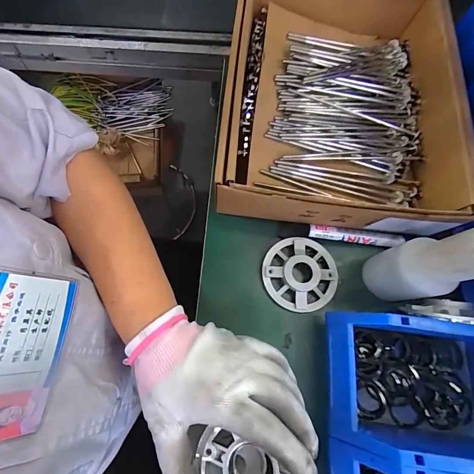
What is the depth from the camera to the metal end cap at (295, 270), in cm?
33.6
